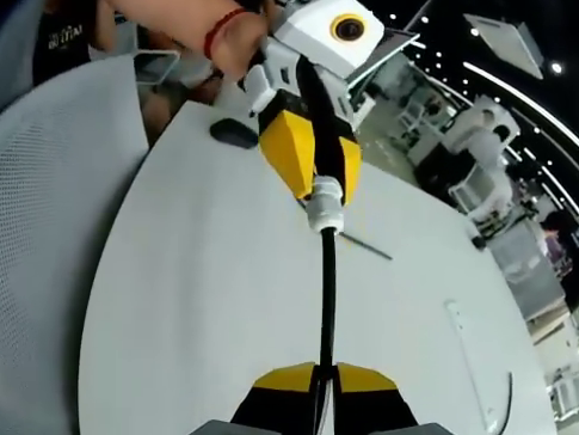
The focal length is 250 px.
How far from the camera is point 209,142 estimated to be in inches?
17.21

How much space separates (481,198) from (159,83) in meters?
2.99

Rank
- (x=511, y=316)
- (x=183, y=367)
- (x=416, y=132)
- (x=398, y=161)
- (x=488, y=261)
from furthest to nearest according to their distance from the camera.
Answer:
(x=416, y=132), (x=398, y=161), (x=488, y=261), (x=511, y=316), (x=183, y=367)

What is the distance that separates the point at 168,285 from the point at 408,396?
0.33 metres

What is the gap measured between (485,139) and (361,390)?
11.616 ft

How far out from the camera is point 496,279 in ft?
2.20

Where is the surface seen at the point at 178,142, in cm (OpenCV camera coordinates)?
(-19.5, -13.2, 40.0)

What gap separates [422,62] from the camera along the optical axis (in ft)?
13.46

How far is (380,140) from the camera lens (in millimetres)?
3921

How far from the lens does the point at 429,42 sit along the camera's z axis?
3759mm

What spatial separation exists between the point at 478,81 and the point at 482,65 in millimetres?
419

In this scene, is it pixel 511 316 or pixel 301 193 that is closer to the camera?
pixel 301 193

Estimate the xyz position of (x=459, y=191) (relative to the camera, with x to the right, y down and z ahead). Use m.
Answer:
(1.947, -0.347, 2.461)

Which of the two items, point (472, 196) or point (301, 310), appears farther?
point (472, 196)

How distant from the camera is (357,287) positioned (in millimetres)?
347

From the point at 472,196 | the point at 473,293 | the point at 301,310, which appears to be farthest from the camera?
the point at 472,196

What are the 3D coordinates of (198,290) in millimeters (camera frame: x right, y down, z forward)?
(-96, 74, 245)

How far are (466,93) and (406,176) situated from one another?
8.785ft

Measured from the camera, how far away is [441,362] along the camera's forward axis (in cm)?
30.6

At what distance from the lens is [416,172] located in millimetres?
3430

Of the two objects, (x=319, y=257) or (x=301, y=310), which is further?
(x=319, y=257)

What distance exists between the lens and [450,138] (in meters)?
3.00

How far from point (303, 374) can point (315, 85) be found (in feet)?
0.59
